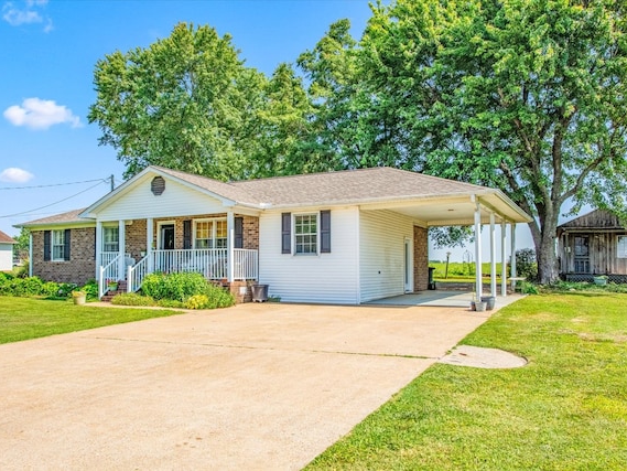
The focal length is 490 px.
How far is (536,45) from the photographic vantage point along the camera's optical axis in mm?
18173

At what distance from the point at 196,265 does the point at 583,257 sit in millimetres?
19802

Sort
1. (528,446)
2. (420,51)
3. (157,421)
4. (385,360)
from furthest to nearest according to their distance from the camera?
(420,51)
(385,360)
(157,421)
(528,446)

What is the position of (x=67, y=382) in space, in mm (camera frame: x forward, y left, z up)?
(5645, 2880, -1717)

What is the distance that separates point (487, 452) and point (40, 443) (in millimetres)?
3323

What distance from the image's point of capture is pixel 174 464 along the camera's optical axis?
3.27 metres

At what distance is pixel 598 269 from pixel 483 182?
8.59 m

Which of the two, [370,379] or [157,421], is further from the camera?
[370,379]

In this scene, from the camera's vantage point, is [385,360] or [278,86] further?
[278,86]

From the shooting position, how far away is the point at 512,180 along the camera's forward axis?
22.4 metres

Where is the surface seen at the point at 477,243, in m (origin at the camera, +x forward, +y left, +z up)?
(12.75, -4.28, -0.20)

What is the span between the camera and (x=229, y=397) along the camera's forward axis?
16.0ft

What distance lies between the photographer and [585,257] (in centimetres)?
2493

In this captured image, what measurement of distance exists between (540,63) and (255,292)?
13.4 metres

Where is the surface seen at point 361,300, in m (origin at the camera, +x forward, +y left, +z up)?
(14.45, -1.44, -1.93)

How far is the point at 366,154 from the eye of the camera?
2332cm

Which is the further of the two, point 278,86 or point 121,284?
point 278,86

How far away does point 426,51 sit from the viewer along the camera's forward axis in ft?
73.3

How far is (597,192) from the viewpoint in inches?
859

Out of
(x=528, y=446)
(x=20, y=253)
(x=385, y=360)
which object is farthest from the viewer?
(x=20, y=253)

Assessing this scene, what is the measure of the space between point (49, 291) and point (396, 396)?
18009mm

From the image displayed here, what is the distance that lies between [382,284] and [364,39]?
14.1 metres

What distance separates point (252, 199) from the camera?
16034 mm
